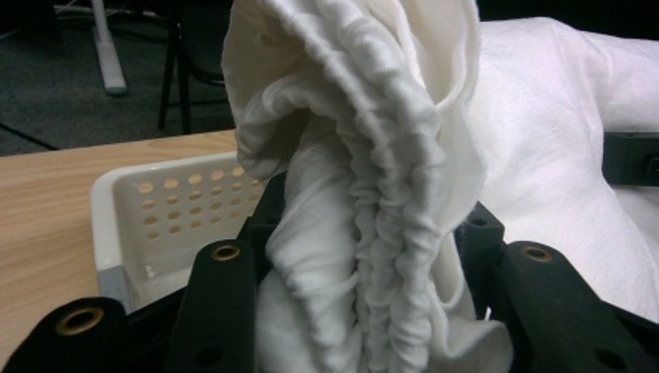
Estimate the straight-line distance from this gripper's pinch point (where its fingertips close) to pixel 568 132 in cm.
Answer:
10.6

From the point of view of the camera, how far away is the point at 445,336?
63 millimetres

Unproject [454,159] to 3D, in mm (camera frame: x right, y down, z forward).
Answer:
(25, -5, 67)

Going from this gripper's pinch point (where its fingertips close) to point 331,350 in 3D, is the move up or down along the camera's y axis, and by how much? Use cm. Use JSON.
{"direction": "down", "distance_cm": 2.5}

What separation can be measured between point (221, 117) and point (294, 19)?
4.525 ft

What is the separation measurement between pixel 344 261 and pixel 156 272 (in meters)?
0.22

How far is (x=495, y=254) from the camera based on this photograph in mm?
74

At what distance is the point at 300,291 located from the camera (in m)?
0.07

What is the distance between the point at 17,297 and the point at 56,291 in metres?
0.02

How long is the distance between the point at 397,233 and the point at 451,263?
13 millimetres

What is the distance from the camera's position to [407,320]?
63mm

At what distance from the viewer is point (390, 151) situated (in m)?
0.06

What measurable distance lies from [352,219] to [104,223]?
0.507 feet

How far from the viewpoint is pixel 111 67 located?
4.407 ft

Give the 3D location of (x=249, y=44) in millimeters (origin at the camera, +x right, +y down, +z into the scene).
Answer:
(-20, -36, 84)

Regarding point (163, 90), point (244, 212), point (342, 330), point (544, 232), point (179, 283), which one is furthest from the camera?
point (163, 90)

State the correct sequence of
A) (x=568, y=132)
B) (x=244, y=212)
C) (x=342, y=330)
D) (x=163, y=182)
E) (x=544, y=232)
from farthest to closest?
(x=244, y=212) → (x=163, y=182) → (x=568, y=132) → (x=544, y=232) → (x=342, y=330)

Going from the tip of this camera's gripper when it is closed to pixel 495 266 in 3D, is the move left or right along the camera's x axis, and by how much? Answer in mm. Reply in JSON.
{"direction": "right", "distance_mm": 26}

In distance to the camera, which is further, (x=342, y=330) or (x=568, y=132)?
(x=568, y=132)

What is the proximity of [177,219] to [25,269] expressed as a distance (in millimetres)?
99

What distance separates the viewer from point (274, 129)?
0.09m

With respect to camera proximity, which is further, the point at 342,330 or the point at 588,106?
the point at 588,106

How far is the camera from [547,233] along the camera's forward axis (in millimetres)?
118

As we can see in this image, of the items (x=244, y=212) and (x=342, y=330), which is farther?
(x=244, y=212)

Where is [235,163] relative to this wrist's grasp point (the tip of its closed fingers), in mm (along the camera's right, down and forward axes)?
(-75, -23, 121)

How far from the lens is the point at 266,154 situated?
9.8 centimetres

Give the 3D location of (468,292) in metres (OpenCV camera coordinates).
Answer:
(0.028, 0.022, 0.069)
